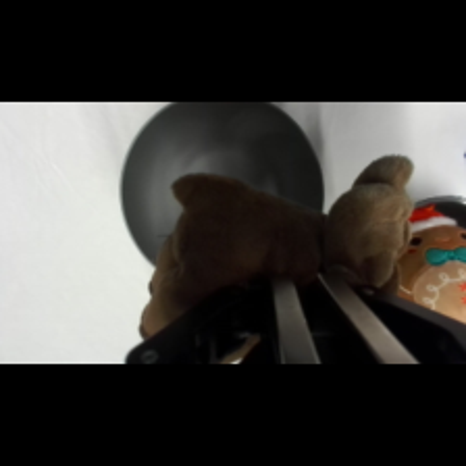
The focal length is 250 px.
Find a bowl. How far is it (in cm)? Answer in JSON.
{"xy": [209, 157], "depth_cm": 26.1}
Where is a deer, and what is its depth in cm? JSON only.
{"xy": [244, 244], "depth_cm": 12.0}
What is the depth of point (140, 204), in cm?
23.5
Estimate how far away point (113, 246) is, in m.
0.290
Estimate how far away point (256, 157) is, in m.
0.260
